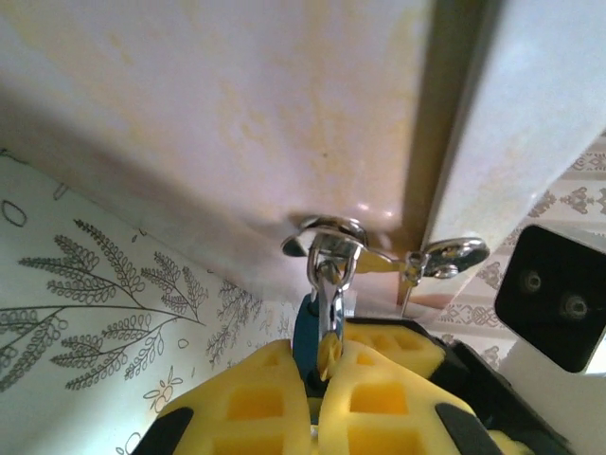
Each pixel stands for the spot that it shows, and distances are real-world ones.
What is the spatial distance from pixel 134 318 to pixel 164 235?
2.3 centimetres

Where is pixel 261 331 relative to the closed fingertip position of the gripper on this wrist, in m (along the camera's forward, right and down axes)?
(0.100, -0.025, 0.020)

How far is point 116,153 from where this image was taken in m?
0.062

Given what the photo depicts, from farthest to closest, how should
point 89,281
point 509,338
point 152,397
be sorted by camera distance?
point 509,338 > point 152,397 > point 89,281

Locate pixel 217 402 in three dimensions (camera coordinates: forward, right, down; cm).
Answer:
(6.5, -1.6, 3.1)

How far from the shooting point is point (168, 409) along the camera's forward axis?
0.063 metres

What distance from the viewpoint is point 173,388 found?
0.118 metres

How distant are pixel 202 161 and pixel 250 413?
49 mm

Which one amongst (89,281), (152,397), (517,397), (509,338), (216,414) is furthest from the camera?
(509,338)

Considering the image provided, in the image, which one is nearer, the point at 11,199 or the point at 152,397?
the point at 11,199

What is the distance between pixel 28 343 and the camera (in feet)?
0.229

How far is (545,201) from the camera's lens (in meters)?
0.639

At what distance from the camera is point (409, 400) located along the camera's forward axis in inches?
2.55

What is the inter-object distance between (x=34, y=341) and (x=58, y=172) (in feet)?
0.109

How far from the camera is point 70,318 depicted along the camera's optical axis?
78 mm

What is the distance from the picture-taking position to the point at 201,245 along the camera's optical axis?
10.5cm

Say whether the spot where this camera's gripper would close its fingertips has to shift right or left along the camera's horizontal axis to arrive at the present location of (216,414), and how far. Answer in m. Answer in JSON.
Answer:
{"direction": "left", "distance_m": 0.017}

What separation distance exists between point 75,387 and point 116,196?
43 millimetres

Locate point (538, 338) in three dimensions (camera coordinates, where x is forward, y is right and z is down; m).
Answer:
(0.132, 0.084, 0.040)

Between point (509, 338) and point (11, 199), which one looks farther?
point (509, 338)

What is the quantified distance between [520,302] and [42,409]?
154 millimetres

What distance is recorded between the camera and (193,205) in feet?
0.254

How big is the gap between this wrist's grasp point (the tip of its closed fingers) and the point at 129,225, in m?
0.059

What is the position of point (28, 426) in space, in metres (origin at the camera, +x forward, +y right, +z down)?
(0.071, -0.054, 0.038)

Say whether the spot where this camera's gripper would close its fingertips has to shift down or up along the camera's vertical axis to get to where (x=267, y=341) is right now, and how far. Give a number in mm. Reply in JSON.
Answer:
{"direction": "down", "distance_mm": 28}

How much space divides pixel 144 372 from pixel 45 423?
3.0cm

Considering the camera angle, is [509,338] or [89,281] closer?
[89,281]
